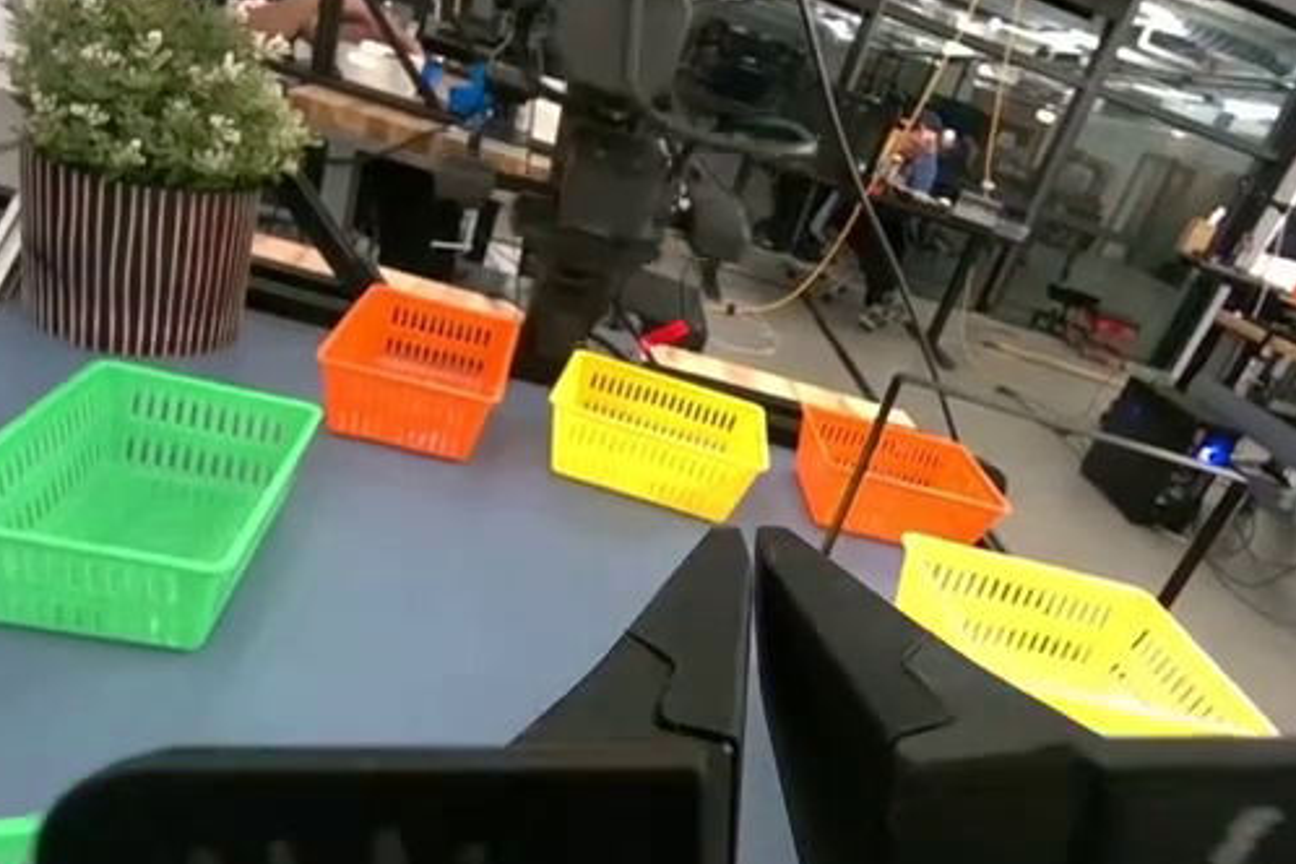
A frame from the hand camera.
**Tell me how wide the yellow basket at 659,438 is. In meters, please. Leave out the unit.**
0.145

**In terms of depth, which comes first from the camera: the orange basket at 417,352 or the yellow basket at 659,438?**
yellow basket

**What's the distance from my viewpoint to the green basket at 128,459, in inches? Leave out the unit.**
17.3

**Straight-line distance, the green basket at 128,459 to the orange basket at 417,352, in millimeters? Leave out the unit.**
245

